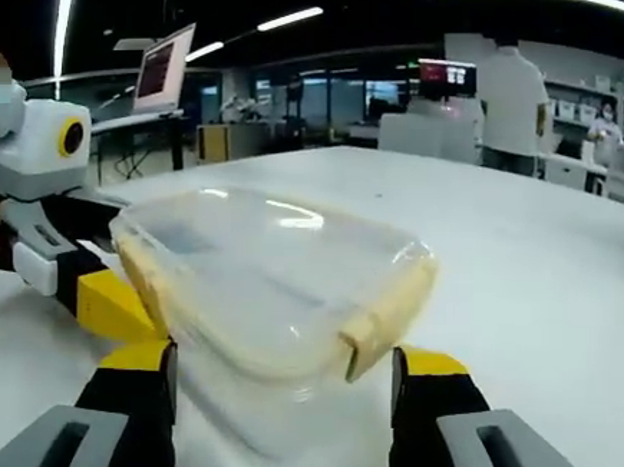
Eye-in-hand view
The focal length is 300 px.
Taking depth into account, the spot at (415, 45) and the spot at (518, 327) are 577 cm apart.
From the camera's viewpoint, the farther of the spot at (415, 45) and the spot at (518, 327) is the spot at (415, 45).
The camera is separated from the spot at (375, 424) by 12 cm.
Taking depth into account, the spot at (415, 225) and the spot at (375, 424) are 28 cm apart.
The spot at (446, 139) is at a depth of 124 cm.
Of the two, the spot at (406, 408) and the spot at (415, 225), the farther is the spot at (415, 225).
